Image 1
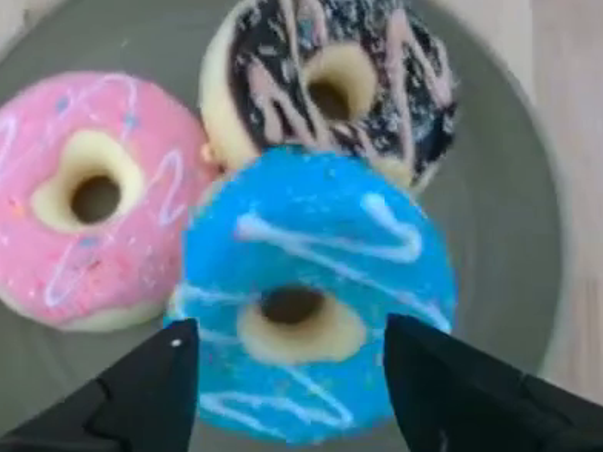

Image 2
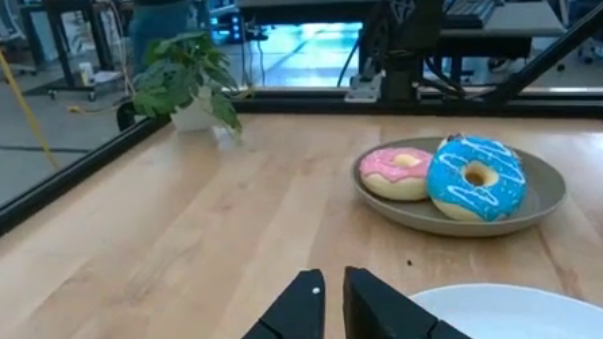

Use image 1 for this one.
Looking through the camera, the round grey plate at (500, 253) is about 17.2 cm away.
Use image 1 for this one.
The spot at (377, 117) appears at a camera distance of 15.1 cm.
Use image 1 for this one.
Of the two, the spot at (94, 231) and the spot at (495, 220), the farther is the spot at (495, 220).
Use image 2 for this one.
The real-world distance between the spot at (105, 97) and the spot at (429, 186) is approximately 369.8 cm.
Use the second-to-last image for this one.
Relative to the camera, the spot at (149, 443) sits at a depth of 6.7 cm.
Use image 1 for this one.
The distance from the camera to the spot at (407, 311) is 12.4 cm.
